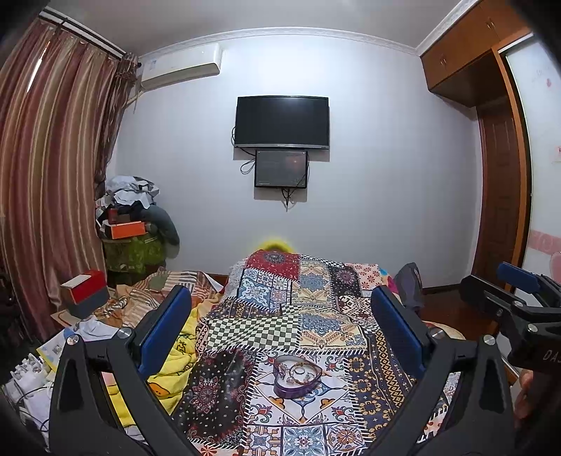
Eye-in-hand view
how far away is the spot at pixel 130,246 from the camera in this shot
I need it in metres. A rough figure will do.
1.3 m
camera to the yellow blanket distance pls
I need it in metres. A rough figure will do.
0.5 m
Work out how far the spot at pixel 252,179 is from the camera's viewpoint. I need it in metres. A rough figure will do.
1.7 m
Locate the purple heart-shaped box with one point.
297,378
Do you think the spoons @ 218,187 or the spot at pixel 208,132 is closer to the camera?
Spoons not found
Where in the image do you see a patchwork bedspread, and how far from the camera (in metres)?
315,326, 0.5 m
